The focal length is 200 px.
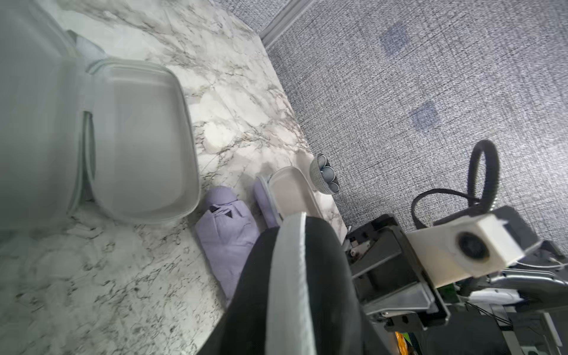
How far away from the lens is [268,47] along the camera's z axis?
0.724 meters

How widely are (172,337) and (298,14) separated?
0.835m

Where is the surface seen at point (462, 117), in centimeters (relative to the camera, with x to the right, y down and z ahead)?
(49.9, -17.3, 57.3)

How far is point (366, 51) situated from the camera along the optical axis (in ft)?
2.052

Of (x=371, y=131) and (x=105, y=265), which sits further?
(x=371, y=131)

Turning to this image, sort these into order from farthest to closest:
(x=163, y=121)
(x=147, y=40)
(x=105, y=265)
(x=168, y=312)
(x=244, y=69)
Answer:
(x=244, y=69) → (x=147, y=40) → (x=163, y=121) → (x=168, y=312) → (x=105, y=265)

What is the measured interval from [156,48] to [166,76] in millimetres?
94

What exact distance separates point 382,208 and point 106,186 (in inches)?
28.70

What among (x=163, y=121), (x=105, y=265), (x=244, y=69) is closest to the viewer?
(x=105, y=265)

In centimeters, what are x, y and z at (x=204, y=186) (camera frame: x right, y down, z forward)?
(-11.5, 0.7, 26.8)

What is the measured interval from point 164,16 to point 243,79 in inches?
6.87

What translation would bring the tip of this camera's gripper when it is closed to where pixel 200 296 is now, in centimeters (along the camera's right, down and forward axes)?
(-9.6, 6.5, 11.7)

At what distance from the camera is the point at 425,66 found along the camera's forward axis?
57.9 cm

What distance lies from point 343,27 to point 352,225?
0.637 m

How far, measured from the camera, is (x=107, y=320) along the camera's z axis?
15.1 centimetres

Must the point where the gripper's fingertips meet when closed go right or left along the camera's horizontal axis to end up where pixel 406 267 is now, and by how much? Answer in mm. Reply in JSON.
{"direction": "right", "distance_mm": 96}

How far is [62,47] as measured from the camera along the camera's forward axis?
0.180m

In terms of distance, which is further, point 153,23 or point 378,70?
point 378,70

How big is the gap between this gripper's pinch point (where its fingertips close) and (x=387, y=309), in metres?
0.127

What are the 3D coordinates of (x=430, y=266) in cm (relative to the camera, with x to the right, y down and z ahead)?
(12.0, 6.8, 17.0)

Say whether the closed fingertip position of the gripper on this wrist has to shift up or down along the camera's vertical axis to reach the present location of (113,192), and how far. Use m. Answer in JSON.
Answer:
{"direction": "up", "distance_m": 0.041}

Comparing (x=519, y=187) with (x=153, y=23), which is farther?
(x=519, y=187)

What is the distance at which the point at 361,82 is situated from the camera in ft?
2.126

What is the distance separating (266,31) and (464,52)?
1.981ft

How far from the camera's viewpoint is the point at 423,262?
0.573 feet

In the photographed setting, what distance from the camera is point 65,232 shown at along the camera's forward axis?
0.493 feet

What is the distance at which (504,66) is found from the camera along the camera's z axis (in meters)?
0.517
